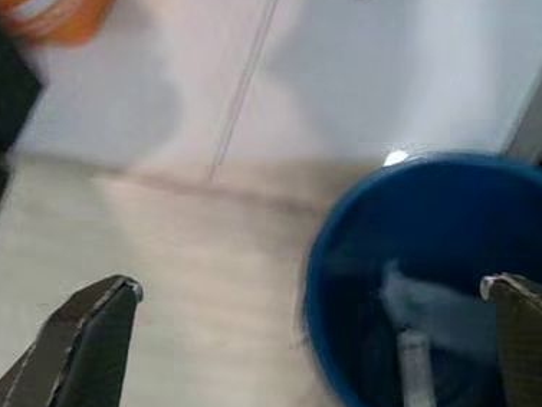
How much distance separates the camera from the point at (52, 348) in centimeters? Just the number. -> 7.8
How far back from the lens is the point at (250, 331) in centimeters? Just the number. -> 79.2
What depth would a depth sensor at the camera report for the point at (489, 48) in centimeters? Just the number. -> 94.1
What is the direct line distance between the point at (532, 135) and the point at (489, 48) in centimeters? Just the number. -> 31.7
